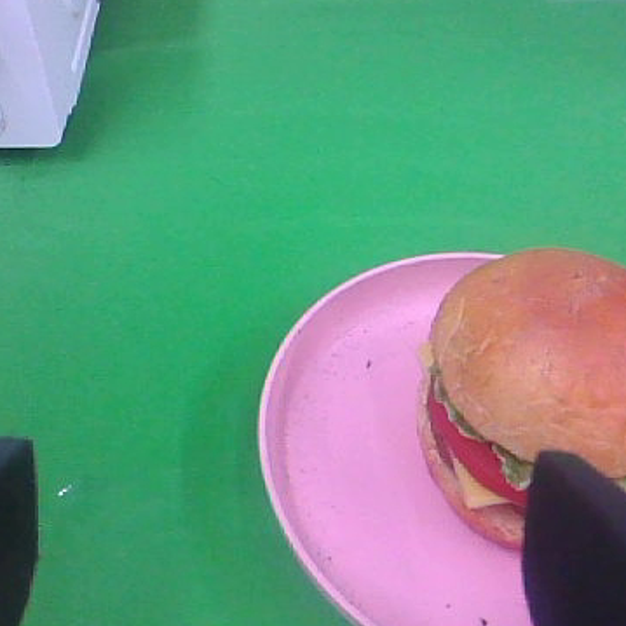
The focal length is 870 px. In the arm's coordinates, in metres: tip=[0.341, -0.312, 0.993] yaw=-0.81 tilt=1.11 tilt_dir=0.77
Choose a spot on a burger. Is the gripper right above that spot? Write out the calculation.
Burger: pixel (569, 363)
Where the gripper would land: below the image
Gap right in the image ~ 0.098 m
Gap up in the image ~ 0.121 m
Image right, in the arm's axes = (cos(yaw), sin(yaw)) = (cos(-0.81), sin(-0.81)) = (0.689, -0.724)
Image up, in the arm's axes = (-sin(yaw), cos(yaw)) = (0.724, 0.689)
Move = gap right * image right + gap up * image up = 0.098 * (0.689, -0.724) + 0.121 * (0.724, 0.689) = (0.155, 0.012) m
Goal = tip + move = (0.341, -0.312) + (0.155, 0.012) = (0.496, -0.300) m
Distance to move = sqrt(0.155**2 + 0.012**2) = 0.155 m
Lined up (within 0.02 m)? 0.155 >= 0.02, so no
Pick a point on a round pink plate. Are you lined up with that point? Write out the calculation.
Round pink plate: pixel (342, 468)
Where the gripper would land: below the image
Gap right in the image ~ 0.028 m
Gap up in the image ~ 0.144 m
Image right, in the arm's axes = (cos(yaw), sin(yaw)) = (cos(-0.81), sin(-0.81)) = (0.689, -0.724)
Image up, in the arm's axes = (-sin(yaw), cos(yaw)) = (0.724, 0.689)
Move = gap right * image right + gap up * image up = 0.028 * (0.689, -0.724) + 0.144 * (0.724, 0.689) = (0.124, 0.079) m
Goal = tip + move = (0.341, -0.312) + (0.124, 0.079) = (0.465, -0.233) m
Distance to move = sqrt(0.124**2 + 0.079**2) = 0.147 m
Lined up (within 0.02 m)? 0.147 >= 0.02, so no
